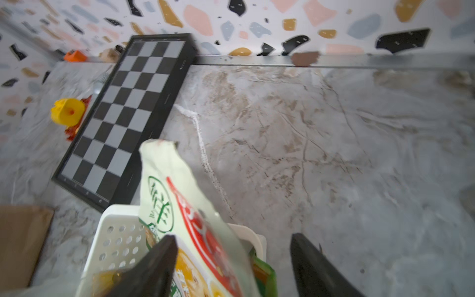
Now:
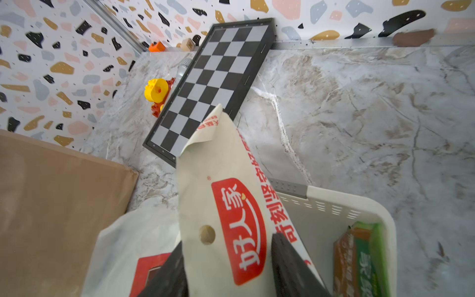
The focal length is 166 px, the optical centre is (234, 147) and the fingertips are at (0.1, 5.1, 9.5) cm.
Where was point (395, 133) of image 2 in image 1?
[291, 147]
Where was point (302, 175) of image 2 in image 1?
[219, 195]
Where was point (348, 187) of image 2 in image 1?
[255, 203]
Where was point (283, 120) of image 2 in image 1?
[203, 139]
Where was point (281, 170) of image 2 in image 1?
[201, 191]
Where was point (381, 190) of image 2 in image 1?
[281, 201]
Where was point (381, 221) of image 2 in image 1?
[254, 247]
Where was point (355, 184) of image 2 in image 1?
[261, 198]
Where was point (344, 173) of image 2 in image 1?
[253, 189]
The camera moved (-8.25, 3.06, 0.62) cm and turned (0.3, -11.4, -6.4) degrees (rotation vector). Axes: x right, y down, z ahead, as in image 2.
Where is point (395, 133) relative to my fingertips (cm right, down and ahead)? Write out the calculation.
Match in image 1: (291, 147)
Lens distortion: small
Without the rotation = (291, 147) rotated by (-0.3, 11.4, 6.4) degrees = (331, 157)
Shift in x = 331 - 395 = -64 px
Pixels from centre = 331 - 234 = 97 px
Depth = (focal length * move right - pixels from centre * move ahead) / shift = (166 * (-8.25) - 97 * 0.62) / (-64) = (-1369.5 - 60.14) / (-64) = -1429.64 / (-64) = 22.3 cm
Right of the camera ~ 21.8 cm
Down from the camera ~ -1.8 cm
From the fingertips = (right, down, depth) - fingertips = (21.8, -1.8, 22.3) - (0.1, 5.1, 9.5) = (21.7, -6.9, 12.8) cm
Would closing now pinch that exact spot? no
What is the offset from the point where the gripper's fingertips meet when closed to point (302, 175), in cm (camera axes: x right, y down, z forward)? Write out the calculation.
Match in image 1: (219, 195)
Lens distortion: small
Without the rotation = (219, 195) rotated by (-0.3, 11.4, 6.4) degrees = (247, 196)
Shift in x = 247 - 302 = -55 px
Pixels from centre = 247 - 234 = 13 px
Depth = (focal length * move right - pixels from centre * move ahead) / shift = (166 * (-8.25) - 13 * 0.62) / (-55) = (-1369.5 - 8.06) / (-55) = -1377.56 / (-55) = 25.0 cm
Right of the camera ~ 10.3 cm
Down from the camera ~ 3.9 cm
From the fingertips = (right, down, depth) - fingertips = (10.3, 3.9, 25.0) - (0.1, 5.1, 9.5) = (10.2, -1.2, 15.5) cm
Would closing now pinch that exact spot? no
